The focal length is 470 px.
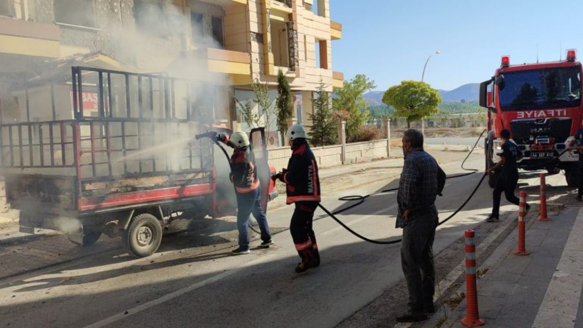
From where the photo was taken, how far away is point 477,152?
29.1 metres

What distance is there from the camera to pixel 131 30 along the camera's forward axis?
17.5 metres

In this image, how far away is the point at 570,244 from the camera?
21.2 feet

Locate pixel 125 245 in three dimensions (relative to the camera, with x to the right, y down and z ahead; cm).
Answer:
(-237, 116, 678)

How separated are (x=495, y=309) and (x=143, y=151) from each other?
5.36 m

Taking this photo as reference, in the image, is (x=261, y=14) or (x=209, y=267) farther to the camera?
(x=261, y=14)

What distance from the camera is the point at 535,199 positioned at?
10711 mm

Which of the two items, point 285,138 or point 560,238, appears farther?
point 285,138

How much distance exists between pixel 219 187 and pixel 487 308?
4904mm

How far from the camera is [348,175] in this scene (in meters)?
18.4

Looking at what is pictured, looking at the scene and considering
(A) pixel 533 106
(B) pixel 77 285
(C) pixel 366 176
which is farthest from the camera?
(C) pixel 366 176

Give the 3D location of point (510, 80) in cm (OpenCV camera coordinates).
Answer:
(552, -209, 1194)

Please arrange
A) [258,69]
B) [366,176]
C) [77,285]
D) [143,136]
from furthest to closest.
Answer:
1. [258,69]
2. [366,176]
3. [143,136]
4. [77,285]

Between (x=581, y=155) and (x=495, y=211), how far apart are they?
2.82 meters

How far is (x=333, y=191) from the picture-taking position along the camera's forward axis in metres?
14.3

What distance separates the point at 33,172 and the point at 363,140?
2190cm

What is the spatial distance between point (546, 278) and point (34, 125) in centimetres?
745

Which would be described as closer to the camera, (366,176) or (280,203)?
(280,203)

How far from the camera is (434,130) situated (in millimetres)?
66062

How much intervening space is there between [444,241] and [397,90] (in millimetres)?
34994

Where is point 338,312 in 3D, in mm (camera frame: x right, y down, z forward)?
(463, 1457, 4629)

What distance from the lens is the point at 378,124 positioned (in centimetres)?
4425

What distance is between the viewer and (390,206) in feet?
35.1
